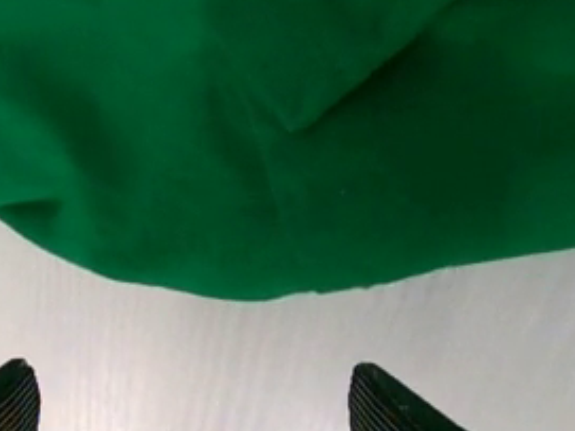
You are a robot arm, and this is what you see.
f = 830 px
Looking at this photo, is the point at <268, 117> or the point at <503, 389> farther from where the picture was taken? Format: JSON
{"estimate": "point at <503, 389>"}
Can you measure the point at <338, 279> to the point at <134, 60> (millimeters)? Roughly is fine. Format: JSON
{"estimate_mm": 66}
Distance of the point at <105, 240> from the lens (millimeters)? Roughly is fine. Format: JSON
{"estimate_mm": 192}
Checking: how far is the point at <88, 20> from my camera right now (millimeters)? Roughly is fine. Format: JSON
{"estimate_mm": 186}
